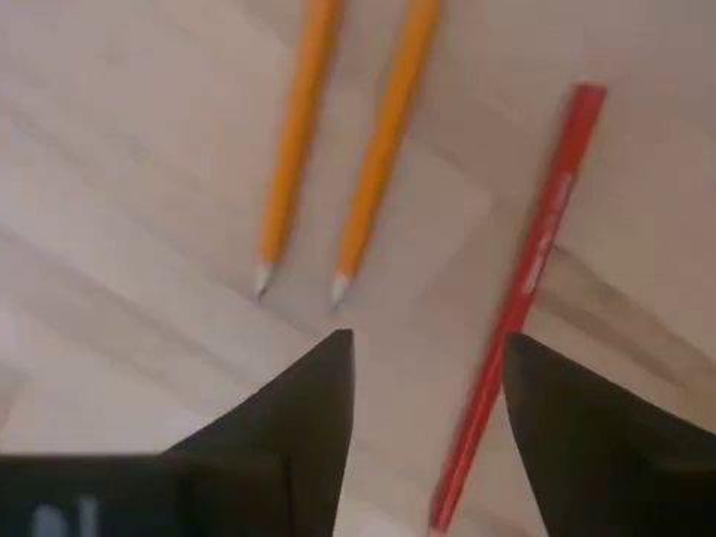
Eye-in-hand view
lateral delta fingertips to the thin orange wooden pencil seen at 294,136 Answer: left by 0.035 m
lateral delta fingertips to the red pencil seen at 589,94 Answer: right by 0.038 m
Along the tool's pointing axis, how far past the tip is the thin orange wooden pencil seen at 294,136? Answer: 0.032 m
How far forward along the gripper's axis does the red pencil seen at 589,94 sit relative to the gripper's fingertips? Answer: 0.031 m
